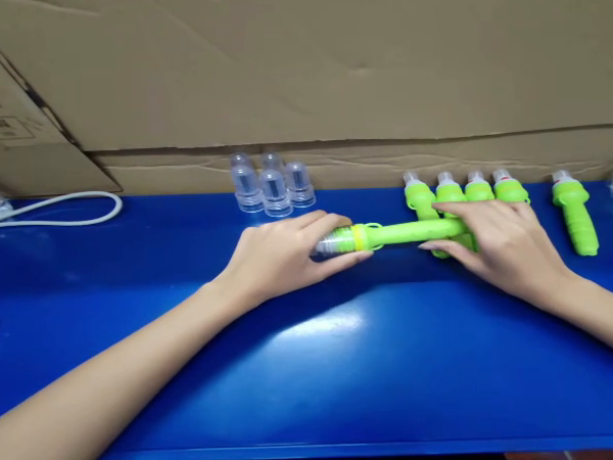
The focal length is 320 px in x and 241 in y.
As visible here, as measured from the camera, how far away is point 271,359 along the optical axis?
10.38 inches

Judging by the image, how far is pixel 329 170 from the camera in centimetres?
46.1

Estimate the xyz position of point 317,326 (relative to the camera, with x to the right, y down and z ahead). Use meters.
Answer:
(0.010, 0.117, 0.286)

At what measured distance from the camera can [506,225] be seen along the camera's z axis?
0.251 m

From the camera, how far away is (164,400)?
0.784 feet

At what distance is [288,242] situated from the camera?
26.0 centimetres

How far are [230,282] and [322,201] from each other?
0.268m

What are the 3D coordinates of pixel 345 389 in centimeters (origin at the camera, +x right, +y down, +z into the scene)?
(3.0, 16.5, 23.6)

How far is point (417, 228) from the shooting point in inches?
11.32

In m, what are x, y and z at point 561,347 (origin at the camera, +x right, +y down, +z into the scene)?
(0.204, 0.124, 0.230)

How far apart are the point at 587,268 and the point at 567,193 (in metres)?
0.121

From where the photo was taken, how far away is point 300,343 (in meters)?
0.272

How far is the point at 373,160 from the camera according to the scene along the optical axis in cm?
44.1

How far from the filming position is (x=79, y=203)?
47.7 centimetres

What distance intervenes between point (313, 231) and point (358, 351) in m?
0.139
